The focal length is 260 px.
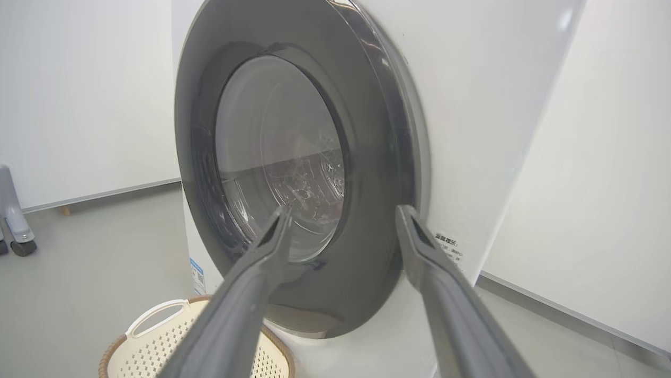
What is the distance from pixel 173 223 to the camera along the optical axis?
1.048 meters

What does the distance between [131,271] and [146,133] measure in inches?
21.38

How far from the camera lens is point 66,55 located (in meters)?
0.819

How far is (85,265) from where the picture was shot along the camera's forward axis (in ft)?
2.501

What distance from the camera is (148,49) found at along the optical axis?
93.7 centimetres

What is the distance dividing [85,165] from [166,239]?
0.409 m

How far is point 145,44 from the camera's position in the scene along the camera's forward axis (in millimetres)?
929

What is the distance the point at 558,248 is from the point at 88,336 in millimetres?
1222

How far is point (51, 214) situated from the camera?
1014 mm

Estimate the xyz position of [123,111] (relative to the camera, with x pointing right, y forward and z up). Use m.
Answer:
(-0.787, 0.954, 0.287)

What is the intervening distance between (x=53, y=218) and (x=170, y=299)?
2.516 feet

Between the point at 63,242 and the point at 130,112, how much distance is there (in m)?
0.521

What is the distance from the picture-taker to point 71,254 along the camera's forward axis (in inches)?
31.50

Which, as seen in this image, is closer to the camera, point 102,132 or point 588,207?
point 588,207

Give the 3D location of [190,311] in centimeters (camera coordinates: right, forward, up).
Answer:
(-29.6, 50.2, -25.0)

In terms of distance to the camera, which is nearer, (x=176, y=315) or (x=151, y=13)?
(x=176, y=315)

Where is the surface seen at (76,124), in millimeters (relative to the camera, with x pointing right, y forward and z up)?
(-909, 884, 227)

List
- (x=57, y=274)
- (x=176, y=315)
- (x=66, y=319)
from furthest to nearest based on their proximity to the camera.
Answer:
(x=57, y=274)
(x=66, y=319)
(x=176, y=315)

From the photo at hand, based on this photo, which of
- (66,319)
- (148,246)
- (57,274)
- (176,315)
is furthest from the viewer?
(148,246)

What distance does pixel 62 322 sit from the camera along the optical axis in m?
0.577

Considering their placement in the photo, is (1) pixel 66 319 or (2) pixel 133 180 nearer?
(1) pixel 66 319

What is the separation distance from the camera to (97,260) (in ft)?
2.606

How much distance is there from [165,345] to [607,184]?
104.8 centimetres
